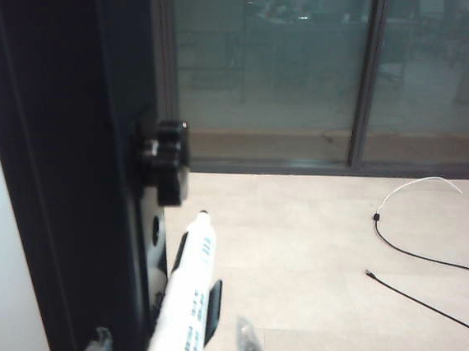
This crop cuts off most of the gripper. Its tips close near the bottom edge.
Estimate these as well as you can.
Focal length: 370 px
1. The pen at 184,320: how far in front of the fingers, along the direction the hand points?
0.009 m.
